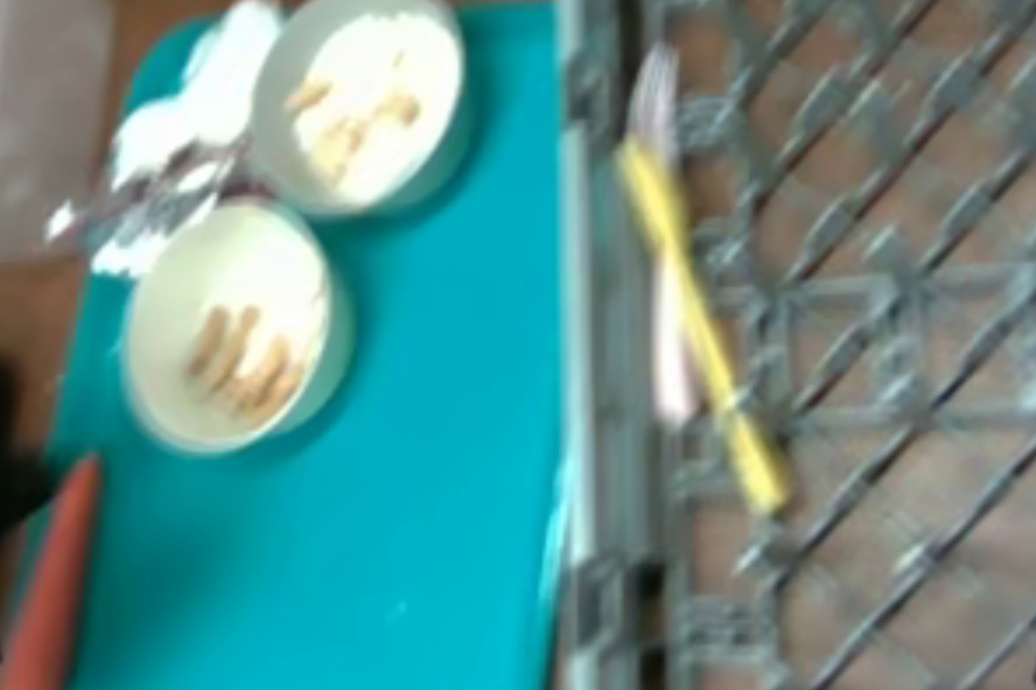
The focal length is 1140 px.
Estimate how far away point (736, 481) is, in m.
0.461
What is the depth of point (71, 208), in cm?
61.7
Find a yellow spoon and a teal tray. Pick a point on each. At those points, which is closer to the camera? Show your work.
Yellow spoon: pixel (659, 208), depth ≈ 45.6 cm
Teal tray: pixel (320, 607), depth ≈ 53.6 cm
Comparison: 45.6 < 53.6
Answer: yellow spoon
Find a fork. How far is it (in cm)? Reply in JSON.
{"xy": [652, 113], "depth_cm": 49.1}
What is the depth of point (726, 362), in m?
0.449
